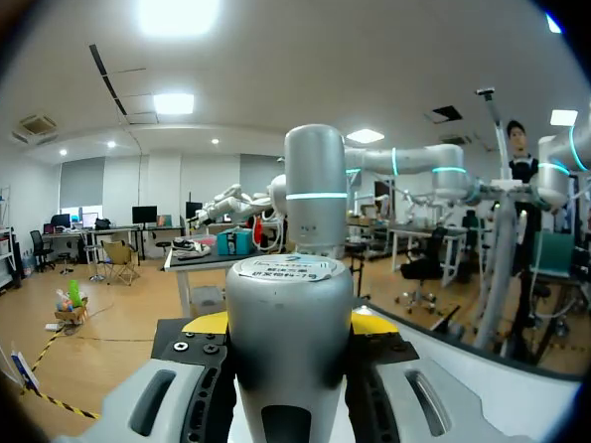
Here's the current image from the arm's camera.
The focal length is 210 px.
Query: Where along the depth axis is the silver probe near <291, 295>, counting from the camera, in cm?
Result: around 6.5 centimetres
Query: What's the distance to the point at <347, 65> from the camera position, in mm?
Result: around 1782 millimetres
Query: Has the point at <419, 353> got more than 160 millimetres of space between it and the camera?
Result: yes
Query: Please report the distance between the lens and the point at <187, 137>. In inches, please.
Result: around 139.0 inches
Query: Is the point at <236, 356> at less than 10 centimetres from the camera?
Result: yes
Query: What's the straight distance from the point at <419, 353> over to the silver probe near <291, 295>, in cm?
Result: around 49.9 centimetres
